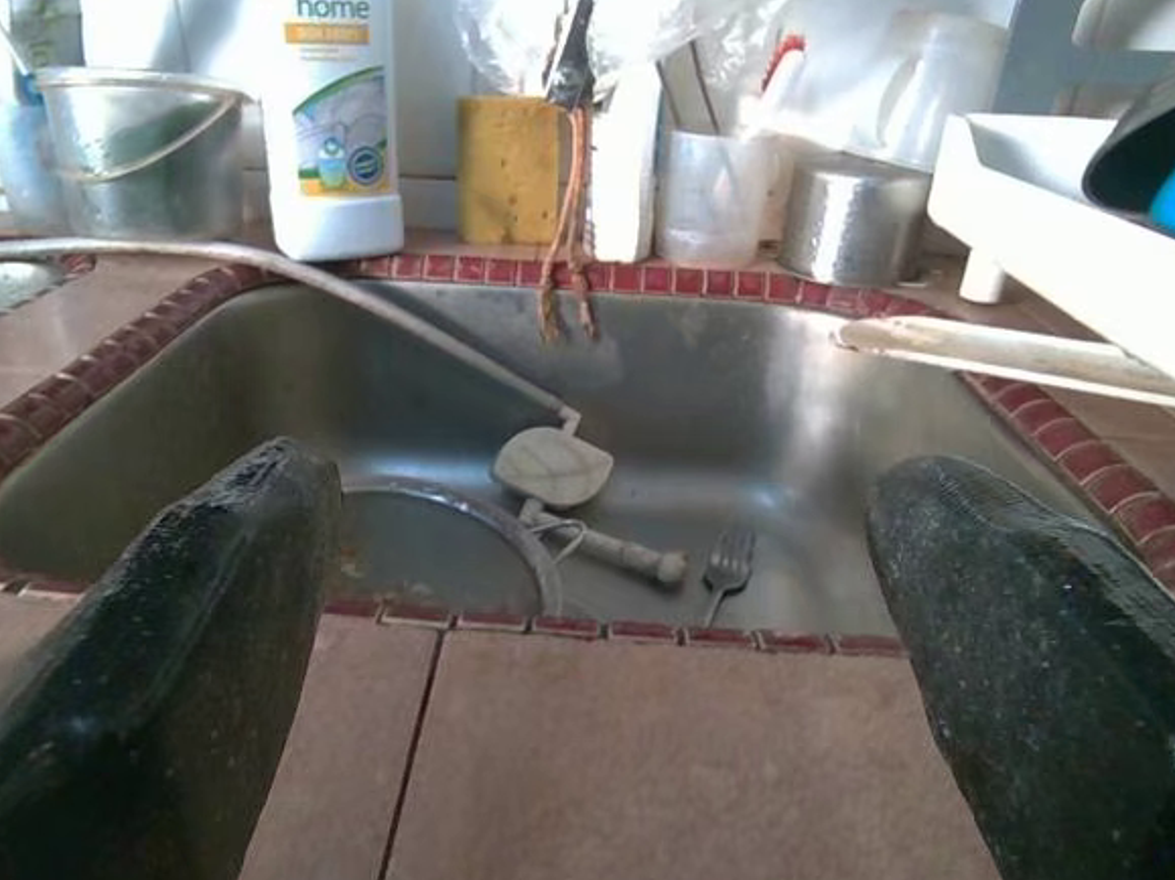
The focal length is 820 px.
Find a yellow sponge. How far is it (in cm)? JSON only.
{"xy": [506, 132], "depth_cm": 49.9}
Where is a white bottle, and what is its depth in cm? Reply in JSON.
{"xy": [325, 88], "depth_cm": 44.0}
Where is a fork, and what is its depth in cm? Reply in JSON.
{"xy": [727, 574], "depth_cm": 47.6}
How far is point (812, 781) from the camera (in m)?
0.162
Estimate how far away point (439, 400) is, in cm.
51.8
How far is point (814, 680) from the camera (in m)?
0.187
